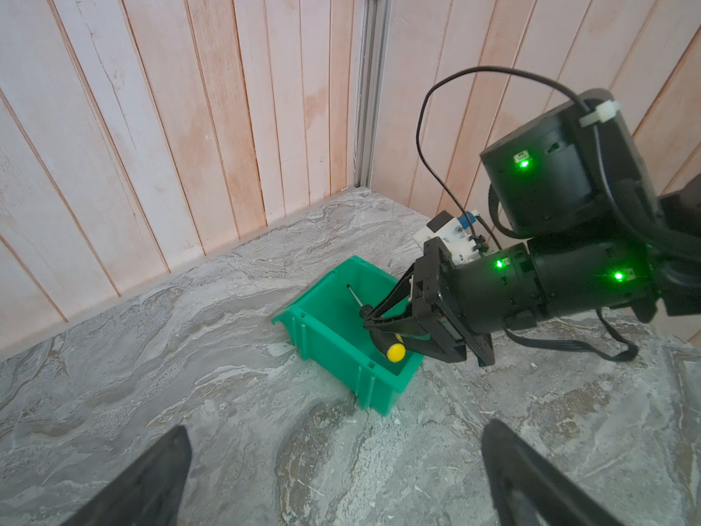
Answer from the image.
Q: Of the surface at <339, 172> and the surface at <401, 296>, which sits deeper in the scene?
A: The surface at <339, 172>.
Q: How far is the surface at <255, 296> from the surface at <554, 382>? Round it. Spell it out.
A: Forty-one centimetres.
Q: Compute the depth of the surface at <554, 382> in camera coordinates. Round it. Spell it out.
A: Thirty-eight centimetres.
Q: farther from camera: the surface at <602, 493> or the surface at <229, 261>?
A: The surface at <229, 261>.
